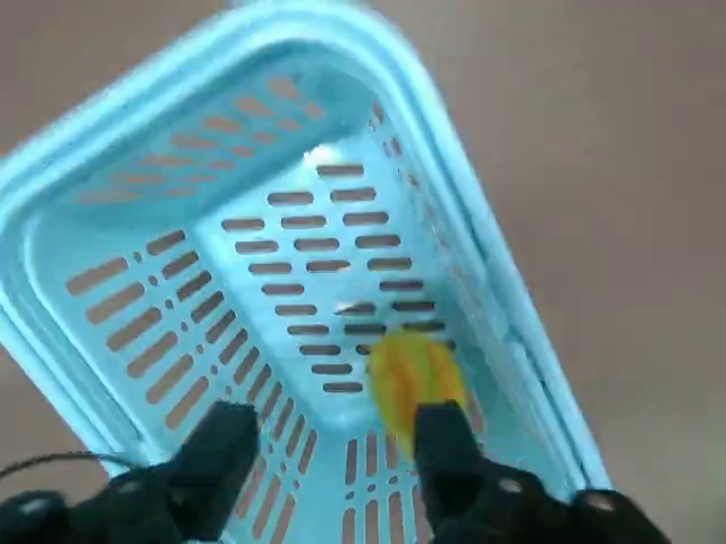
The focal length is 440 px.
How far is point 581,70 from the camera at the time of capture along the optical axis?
0.325 metres

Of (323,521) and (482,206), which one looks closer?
(482,206)

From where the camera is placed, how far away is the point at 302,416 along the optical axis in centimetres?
39.7

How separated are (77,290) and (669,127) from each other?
0.425 metres

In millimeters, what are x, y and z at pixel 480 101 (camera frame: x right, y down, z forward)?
(87, -135, 335)

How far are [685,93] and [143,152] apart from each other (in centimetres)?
37.4

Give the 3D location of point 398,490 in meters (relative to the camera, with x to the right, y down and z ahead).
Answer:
(0.024, 0.160, 0.327)

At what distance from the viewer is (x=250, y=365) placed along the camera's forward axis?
363 mm

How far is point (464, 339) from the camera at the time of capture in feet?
1.286

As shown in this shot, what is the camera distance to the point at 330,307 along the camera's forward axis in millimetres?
389

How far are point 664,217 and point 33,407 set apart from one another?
2.008 feet

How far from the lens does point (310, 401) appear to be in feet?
1.357

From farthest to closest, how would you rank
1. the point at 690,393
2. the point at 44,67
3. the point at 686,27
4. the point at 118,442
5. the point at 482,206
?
1. the point at 690,393
2. the point at 44,67
3. the point at 686,27
4. the point at 118,442
5. the point at 482,206

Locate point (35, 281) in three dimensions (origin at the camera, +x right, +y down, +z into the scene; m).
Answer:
(-0.166, 0.002, 0.219)

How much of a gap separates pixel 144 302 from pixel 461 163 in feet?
0.723

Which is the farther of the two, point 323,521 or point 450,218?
point 323,521

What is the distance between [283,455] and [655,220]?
35.7 cm

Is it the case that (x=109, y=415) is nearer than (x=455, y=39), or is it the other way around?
(x=109, y=415)

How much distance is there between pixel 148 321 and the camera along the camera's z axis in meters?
0.287

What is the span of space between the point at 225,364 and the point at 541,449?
8.95 inches

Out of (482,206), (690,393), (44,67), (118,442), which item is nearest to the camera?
(482,206)

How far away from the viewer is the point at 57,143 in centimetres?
18.2

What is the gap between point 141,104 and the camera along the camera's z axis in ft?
0.577
